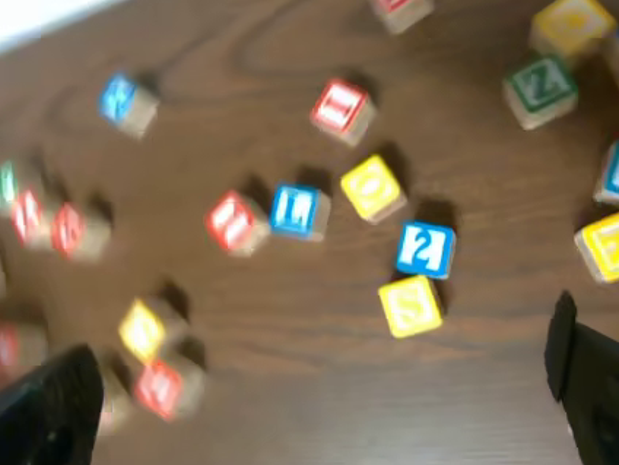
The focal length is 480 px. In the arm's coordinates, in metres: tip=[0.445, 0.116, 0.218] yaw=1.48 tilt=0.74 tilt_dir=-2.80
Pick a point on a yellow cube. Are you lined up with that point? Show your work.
Yellow cube: pixel (368, 187)
Going straight down, the gripper lands at: (442, 336)
Gap right in the picture ~ -0.037 m
Gap up in the picture ~ 0.091 m
Picture right, in the arm's axes = (cos(yaw), sin(yaw)) = (cos(1.48), sin(1.48)) = (0.091, 0.996)
Picture up, in the arm's axes = (-sin(yaw), cos(yaw)) = (-0.996, 0.091)
Move = gap right * picture right + gap up * picture up = -0.037 * (0.091, 0.996) + 0.091 * (-0.996, 0.091) = (-0.094, -0.029) m
New position = tip + move = (0.445, 0.116) + (-0.094, -0.029) = (0.351, 0.087) m
Distance to move = sqrt((-0.094)**2 + (-0.029)**2) = 0.098 m
Lined up (within 0.02 m)? 0.098 >= 0.02, so no
